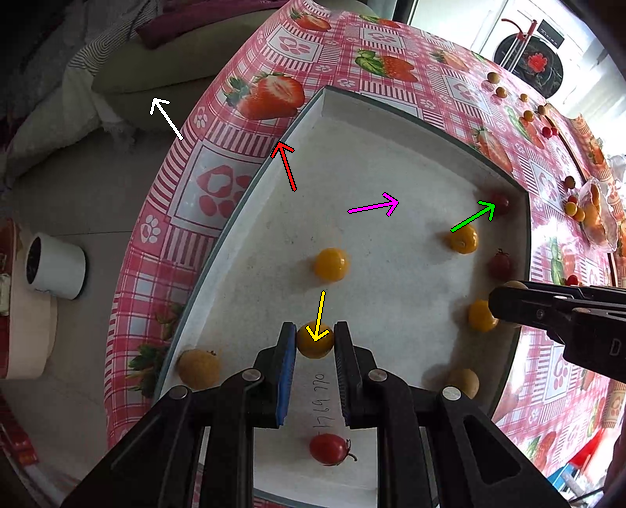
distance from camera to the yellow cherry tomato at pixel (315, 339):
11.5 centimetres.
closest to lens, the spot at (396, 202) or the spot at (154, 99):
The spot at (396, 202).
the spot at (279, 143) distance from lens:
14.4 centimetres.
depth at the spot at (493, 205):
17.6 centimetres.
